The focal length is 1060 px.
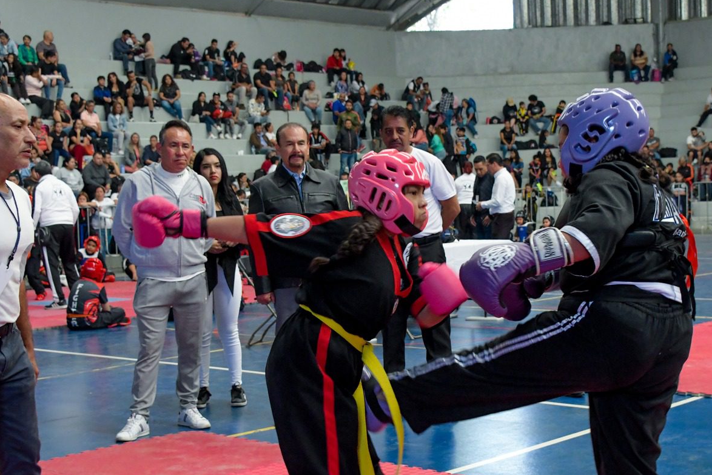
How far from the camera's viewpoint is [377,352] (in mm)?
10479

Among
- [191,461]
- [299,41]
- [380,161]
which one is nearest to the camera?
[380,161]

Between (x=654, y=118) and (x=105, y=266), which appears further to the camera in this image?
(x=654, y=118)

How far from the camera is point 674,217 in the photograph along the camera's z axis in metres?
3.70

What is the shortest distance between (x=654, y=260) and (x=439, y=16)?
36803 millimetres

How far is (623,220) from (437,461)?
3.12 metres

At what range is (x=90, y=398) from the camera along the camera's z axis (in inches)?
340

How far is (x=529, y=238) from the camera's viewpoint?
3448 millimetres

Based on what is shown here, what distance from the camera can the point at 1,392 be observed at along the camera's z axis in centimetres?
430

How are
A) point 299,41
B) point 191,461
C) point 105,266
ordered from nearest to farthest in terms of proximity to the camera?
point 191,461
point 105,266
point 299,41

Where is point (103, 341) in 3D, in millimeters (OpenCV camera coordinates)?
(-2848, 1177, 11954)

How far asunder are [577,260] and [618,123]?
61 centimetres

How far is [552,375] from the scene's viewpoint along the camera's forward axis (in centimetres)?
353

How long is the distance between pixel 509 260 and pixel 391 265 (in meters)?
0.55

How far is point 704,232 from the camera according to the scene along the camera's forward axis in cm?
2837

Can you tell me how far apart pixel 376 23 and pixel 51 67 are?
14617mm

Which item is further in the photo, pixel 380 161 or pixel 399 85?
pixel 399 85

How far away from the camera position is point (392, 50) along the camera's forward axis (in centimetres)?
3804

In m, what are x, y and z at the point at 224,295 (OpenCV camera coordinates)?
(-0.98, 0.44, 7.93)

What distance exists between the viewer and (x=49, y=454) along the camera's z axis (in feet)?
22.1

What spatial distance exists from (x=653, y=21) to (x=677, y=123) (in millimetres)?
4900

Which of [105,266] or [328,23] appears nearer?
[105,266]

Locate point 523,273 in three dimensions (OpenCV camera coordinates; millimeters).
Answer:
(541, 115, 3401)
